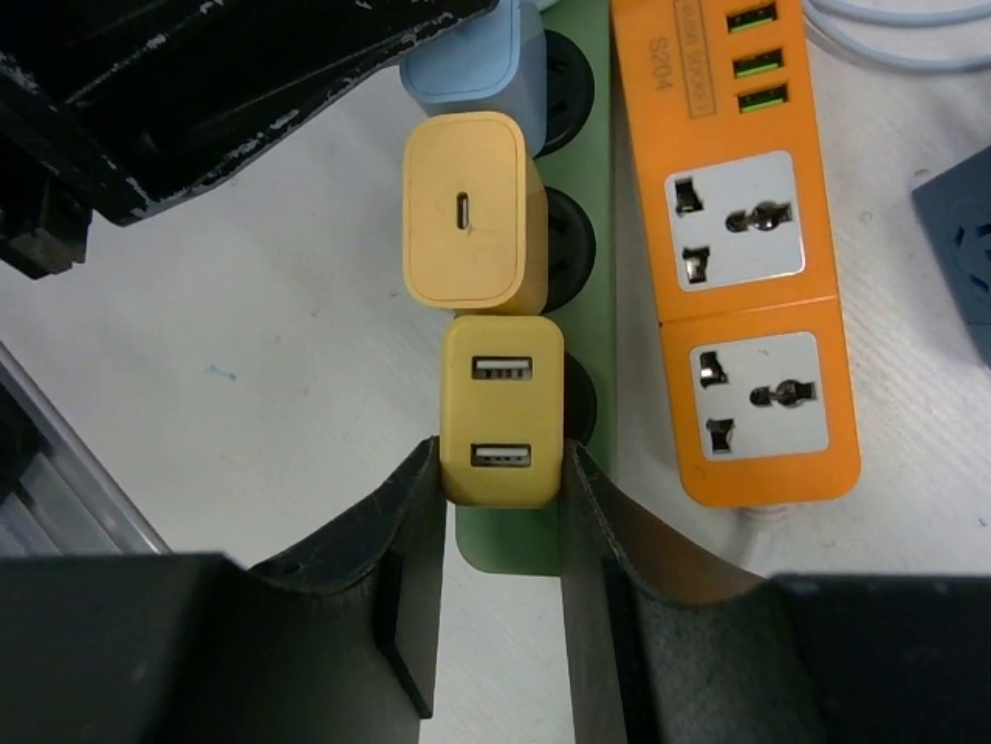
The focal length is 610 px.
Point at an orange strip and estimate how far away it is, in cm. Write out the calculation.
Location: (744, 264)
Edges: (651, 260), (831, 233)
Apparent size = √((831 − 651)² + (260 − 233)²) = 182 px
Actual size ≈ 4.8 cm
Distance from the camera = focal length × actual size ÷ apparent size = 610 × 4.8 ÷ 182 = 16.1 cm
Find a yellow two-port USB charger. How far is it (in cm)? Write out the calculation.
Location: (499, 406)
Edges: (502, 316), (502, 507)
Apparent size = 507 − 316 = 191 px
Actual size ≈ 4.0 cm
Distance from the camera = focal length × actual size ÷ apparent size = 610 × 4.0 ÷ 191 = 12.8 cm
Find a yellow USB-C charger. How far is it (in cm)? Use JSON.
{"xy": [466, 210], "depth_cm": 12.7}
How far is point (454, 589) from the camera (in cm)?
6.2
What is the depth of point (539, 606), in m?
0.043
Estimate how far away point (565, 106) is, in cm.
16.9
